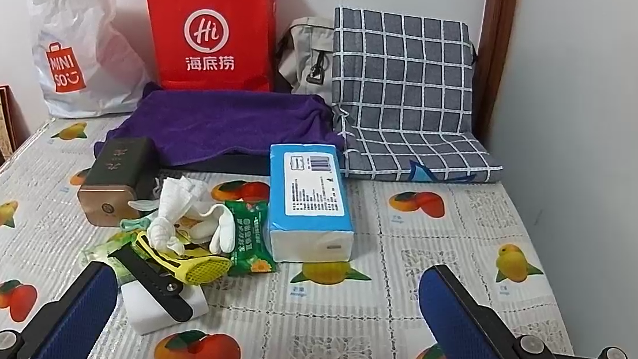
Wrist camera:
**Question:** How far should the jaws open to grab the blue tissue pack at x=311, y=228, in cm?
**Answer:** approximately 8.7 centimetres

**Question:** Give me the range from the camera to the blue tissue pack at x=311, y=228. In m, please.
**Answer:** approximately 0.361 metres

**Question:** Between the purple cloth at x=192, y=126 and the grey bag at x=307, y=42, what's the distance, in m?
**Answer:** approximately 0.263 metres

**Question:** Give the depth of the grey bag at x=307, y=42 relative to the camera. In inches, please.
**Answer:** approximately 25.0 inches

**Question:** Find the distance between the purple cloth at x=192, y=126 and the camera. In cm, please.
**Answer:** approximately 62.7 centimetres

